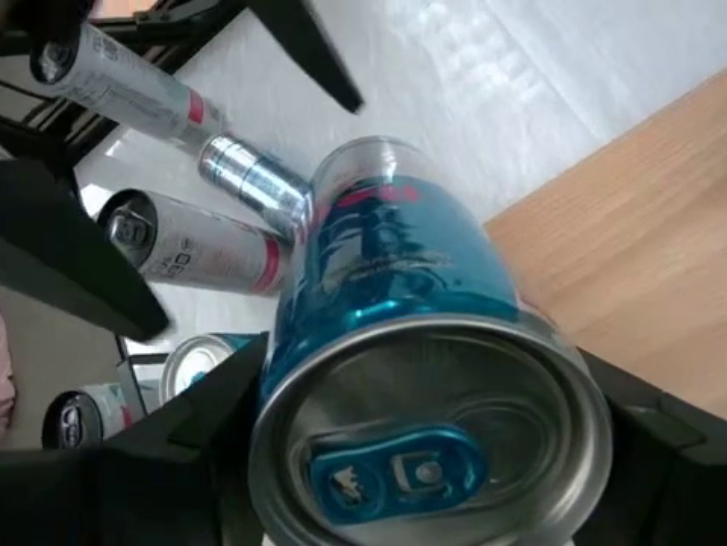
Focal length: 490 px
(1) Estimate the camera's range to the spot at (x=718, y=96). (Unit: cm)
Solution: About 27.2 cm.
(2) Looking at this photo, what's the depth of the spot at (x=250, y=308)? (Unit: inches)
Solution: That's 17.8 in.
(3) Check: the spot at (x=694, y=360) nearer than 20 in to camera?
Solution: Yes.
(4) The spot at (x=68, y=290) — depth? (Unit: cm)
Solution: 12.3 cm from the camera.
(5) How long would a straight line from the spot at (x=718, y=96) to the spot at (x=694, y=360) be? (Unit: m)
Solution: Close to 0.148 m.
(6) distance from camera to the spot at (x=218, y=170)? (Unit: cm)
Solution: Roughly 42.3 cm.
